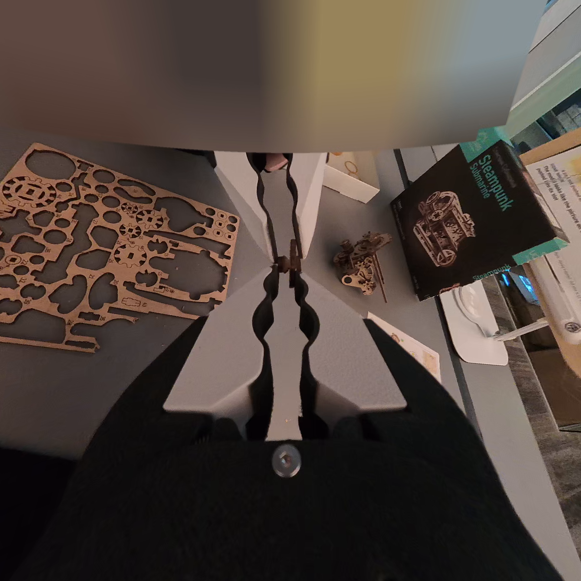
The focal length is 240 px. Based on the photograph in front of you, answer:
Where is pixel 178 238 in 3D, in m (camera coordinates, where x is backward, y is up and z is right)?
(-0.240, 0.051, -0.110)

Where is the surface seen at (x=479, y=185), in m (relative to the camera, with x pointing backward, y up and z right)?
(-0.325, 0.141, 0.252)

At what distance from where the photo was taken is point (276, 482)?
0.154 ft

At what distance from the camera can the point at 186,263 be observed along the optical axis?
0.234 metres

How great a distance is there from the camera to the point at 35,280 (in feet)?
0.576

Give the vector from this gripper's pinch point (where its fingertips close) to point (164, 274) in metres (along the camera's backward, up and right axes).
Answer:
(-0.064, 0.001, -0.110)

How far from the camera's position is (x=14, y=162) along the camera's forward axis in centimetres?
19.7

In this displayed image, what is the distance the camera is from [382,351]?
0.263 ft

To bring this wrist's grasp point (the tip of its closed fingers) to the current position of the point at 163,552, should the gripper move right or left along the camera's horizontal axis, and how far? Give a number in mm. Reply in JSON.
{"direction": "left", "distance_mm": 19}

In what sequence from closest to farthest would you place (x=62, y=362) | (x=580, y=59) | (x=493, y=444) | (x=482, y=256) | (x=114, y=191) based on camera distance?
1. (x=62, y=362)
2. (x=114, y=191)
3. (x=482, y=256)
4. (x=493, y=444)
5. (x=580, y=59)

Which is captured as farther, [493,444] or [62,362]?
[493,444]

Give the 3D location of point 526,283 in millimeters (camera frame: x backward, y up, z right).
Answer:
(-2493, 73, 2418)

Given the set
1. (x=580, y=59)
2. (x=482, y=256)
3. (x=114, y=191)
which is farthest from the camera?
(x=580, y=59)

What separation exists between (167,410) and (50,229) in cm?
21.5

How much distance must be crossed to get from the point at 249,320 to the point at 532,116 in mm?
3880

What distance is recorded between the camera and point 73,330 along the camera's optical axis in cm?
17.6

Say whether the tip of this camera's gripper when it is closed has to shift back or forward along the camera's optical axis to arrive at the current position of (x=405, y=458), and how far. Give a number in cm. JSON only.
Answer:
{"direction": "back", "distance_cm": 10.3}

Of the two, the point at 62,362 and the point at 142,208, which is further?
the point at 142,208

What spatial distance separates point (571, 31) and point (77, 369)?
381.9cm

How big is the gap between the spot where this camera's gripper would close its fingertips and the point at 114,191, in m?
0.195

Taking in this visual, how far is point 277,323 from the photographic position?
0.257 metres

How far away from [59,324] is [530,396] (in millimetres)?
2739

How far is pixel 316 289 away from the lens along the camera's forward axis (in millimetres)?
112

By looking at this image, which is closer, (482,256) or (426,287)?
(482,256)

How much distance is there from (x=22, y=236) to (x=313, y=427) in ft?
0.933

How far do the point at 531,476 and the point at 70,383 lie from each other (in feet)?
1.929

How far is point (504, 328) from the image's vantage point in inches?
82.11
